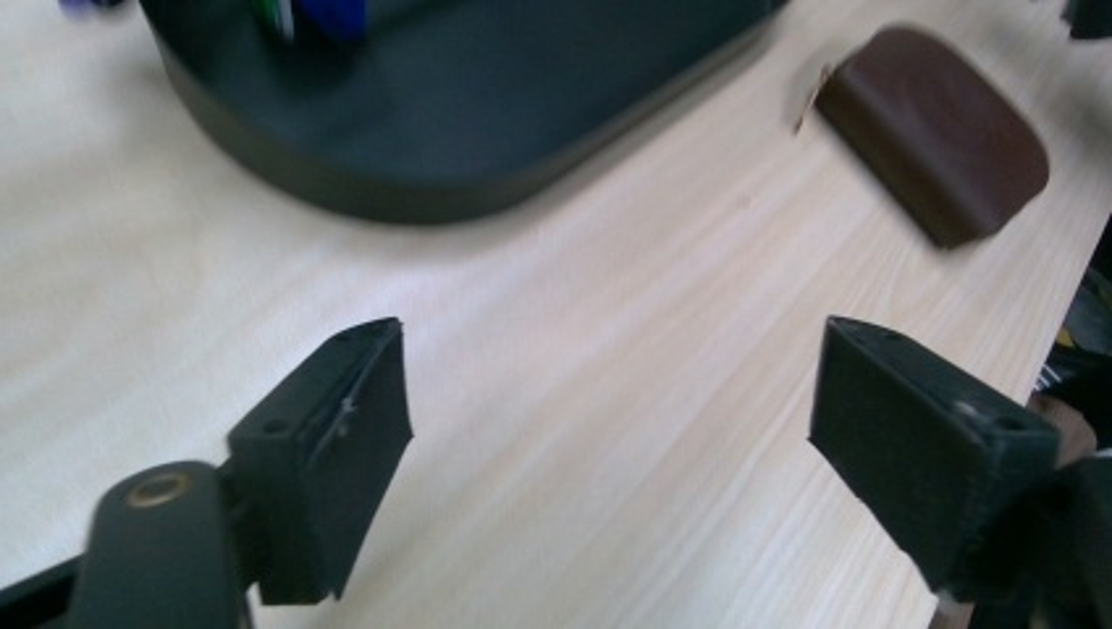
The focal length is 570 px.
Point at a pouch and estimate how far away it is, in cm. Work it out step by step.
Pixel: (937, 129)
Edge pixels: (853, 54), (1014, 216)
Size in pixels = sqrt((1014 - 853)^2 + (216 - 54)^2) = 228 px
True size ≈ 10.1 cm
Depth = focal length * true size / size in pixels = 570 * 10.1 / 228 = 25.2 cm
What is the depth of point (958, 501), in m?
0.067
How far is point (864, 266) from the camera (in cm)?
24.7
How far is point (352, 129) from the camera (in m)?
0.189
